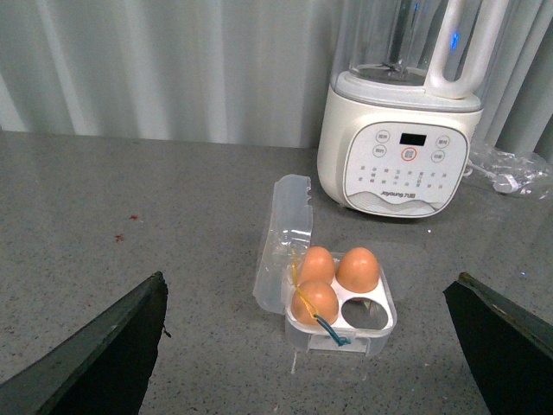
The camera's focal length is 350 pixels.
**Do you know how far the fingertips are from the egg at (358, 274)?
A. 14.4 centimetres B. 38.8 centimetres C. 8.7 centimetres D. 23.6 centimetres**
D

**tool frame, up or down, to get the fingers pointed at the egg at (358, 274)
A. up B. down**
B

